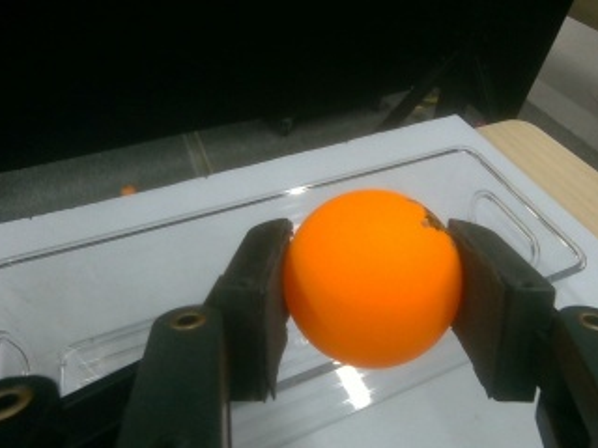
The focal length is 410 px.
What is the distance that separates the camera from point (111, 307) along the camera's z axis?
22.8 cm

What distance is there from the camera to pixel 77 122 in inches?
45.37

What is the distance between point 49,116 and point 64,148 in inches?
4.50

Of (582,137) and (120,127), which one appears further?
(582,137)

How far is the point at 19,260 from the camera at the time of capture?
7.39 inches

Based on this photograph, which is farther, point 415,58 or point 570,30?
point 570,30

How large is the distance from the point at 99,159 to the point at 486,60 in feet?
4.18

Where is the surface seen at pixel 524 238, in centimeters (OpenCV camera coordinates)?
(12.6, 0.8, 21.7)

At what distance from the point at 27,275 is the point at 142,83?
1.05 meters

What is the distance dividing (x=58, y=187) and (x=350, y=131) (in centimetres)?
97.6

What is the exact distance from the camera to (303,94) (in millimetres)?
1330

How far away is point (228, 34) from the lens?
1085mm

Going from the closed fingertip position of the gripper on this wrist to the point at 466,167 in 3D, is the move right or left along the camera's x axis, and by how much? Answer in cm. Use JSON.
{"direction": "right", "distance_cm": 8.5}

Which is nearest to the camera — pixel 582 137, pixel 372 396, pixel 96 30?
pixel 372 396

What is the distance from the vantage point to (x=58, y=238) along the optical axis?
0.962 ft

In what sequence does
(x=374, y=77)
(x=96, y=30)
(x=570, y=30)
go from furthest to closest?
(x=570, y=30) → (x=374, y=77) → (x=96, y=30)

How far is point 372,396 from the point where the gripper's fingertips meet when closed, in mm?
133

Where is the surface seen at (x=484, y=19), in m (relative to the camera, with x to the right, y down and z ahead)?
(0.543, -0.596, 1.135)

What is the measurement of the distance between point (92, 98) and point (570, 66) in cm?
212.9

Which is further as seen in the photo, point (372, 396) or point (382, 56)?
point (382, 56)

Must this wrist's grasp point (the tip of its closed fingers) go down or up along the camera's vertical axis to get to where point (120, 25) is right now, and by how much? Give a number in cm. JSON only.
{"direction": "up", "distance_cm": 47.4}

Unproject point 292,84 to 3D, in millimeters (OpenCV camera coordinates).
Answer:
(-17, -440, 1290)

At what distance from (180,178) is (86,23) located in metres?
0.49

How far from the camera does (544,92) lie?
1770 mm

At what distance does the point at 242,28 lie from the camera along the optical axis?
1.08 metres

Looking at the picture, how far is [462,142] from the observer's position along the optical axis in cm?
36.6

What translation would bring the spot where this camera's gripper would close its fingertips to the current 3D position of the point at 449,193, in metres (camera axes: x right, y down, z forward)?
(0.080, -0.026, 0.144)
